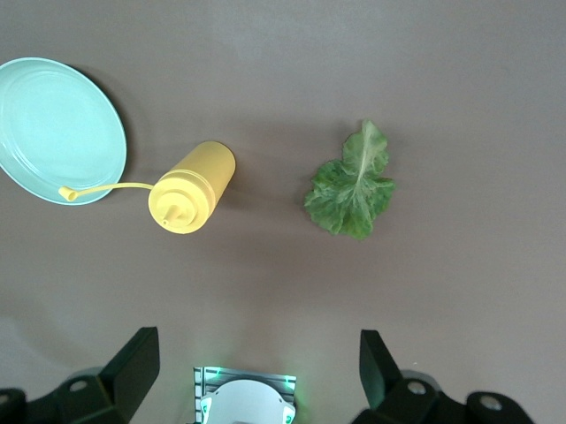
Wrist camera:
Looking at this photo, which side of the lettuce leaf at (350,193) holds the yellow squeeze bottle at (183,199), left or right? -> left
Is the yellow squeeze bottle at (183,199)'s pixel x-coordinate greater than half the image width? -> no
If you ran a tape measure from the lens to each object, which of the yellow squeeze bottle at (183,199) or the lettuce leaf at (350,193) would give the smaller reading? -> the yellow squeeze bottle
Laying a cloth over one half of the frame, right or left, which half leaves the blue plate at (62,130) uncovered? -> right
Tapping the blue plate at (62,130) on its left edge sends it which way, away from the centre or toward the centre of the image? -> toward the centre
